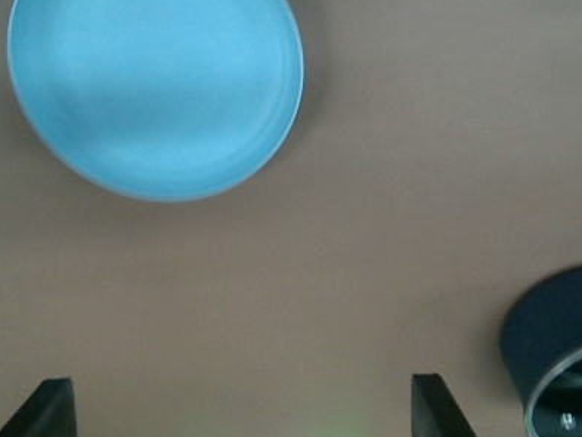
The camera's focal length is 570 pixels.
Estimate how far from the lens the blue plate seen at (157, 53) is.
40.3 centimetres

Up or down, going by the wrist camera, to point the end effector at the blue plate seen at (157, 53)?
up

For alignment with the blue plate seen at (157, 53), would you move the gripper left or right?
left

